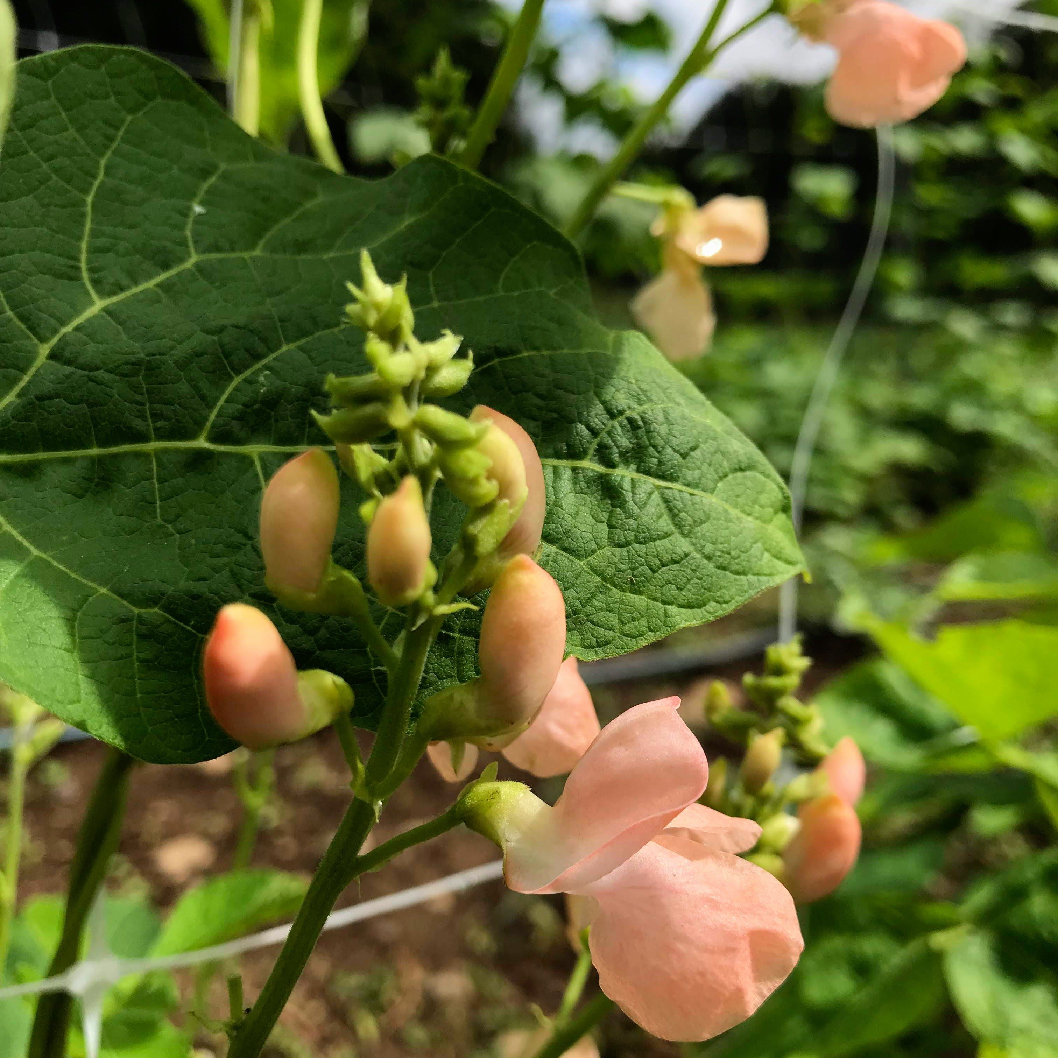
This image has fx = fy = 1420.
Along the camera's viewing axis, the peach flower petal seen at (692,938) is 10 centimetres out.
